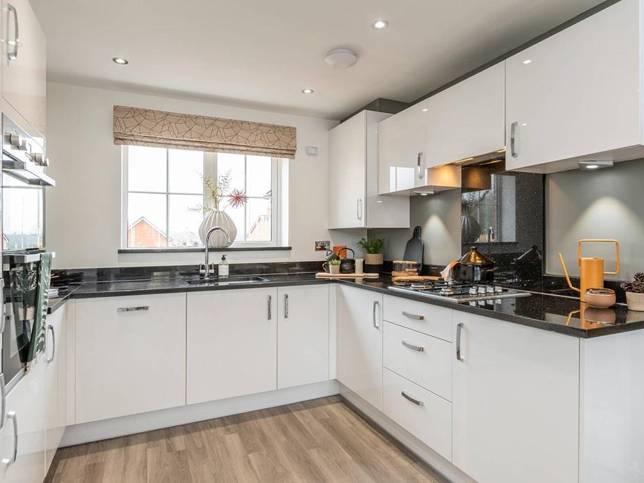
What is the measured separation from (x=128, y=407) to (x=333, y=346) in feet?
4.61

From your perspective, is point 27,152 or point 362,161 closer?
point 27,152

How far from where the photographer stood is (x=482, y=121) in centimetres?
222

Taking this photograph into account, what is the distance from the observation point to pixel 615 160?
1.83 m

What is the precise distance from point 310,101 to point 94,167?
5.60 feet

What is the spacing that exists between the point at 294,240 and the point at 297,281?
2.57 feet

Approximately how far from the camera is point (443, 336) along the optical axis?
2013 millimetres

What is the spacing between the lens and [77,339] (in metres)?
2.44

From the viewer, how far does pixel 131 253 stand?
3.18 meters

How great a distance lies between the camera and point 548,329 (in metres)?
1.47

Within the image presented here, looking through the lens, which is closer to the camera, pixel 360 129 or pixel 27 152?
pixel 27 152

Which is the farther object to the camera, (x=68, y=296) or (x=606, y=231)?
(x=68, y=296)

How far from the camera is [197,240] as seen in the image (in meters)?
3.44

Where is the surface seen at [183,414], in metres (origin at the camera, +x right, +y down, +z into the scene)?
(-0.92, 1.15, 2.77)

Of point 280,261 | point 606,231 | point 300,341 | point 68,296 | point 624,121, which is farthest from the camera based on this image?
point 280,261

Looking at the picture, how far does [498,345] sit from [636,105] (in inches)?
42.0

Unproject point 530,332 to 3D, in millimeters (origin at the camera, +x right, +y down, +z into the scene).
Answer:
(802, 348, 1552)

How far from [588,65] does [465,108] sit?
728 mm

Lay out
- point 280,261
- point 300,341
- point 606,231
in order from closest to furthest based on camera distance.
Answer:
point 606,231 < point 300,341 < point 280,261

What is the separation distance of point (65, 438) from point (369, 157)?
8.95 feet

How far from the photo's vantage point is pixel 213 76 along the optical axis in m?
2.85

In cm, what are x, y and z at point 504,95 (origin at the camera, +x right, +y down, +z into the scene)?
(94, -75, 208)

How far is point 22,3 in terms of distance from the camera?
1590 mm
